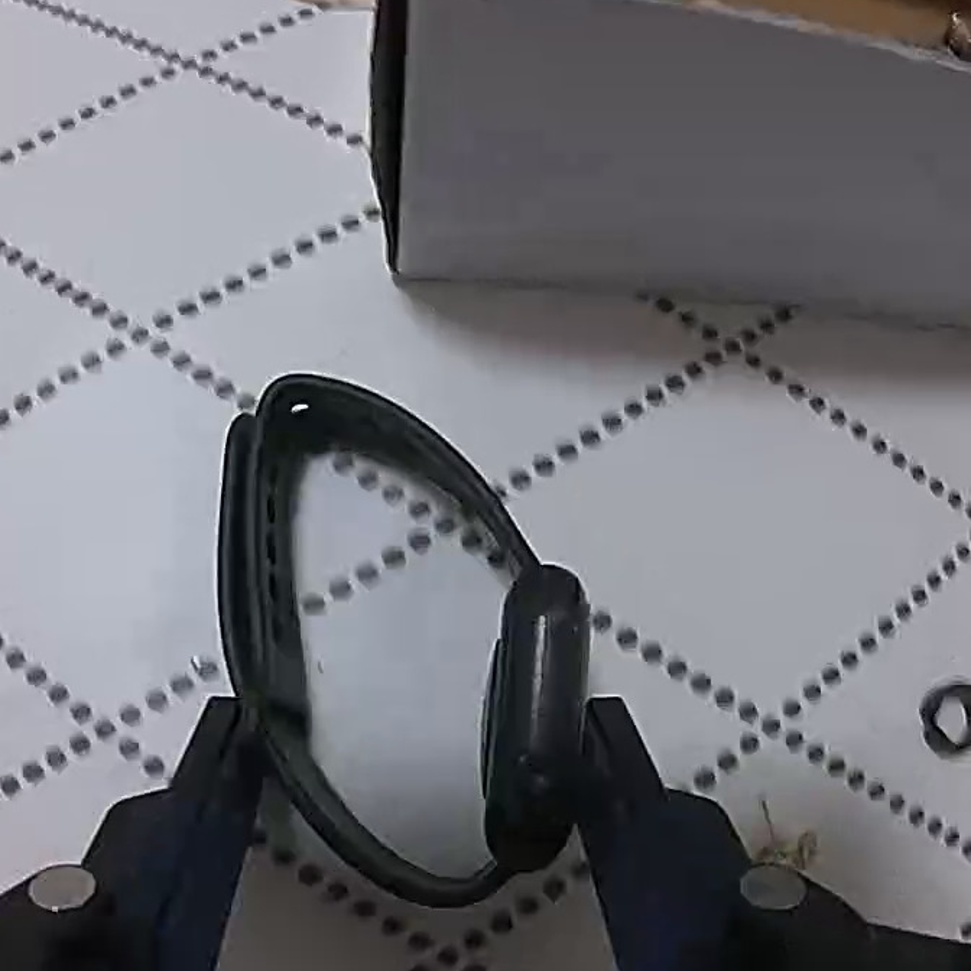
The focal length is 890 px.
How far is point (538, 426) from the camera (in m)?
0.148
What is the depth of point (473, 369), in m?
0.151
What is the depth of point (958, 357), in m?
0.157
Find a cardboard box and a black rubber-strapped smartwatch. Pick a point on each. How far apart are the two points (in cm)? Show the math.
Cardboard box: at (778, 135), depth ≈ 11.0 cm
Black rubber-strapped smartwatch: at (536, 689), depth ≈ 11.2 cm
Gap in the image plane ≈ 8.3 cm
Depth gap = 11.2 - 11.0 = 0.2 cm
Distance = √(gap in the image plane² + depth gap²) = √(8.3² + 0.2²) = 8.3 cm
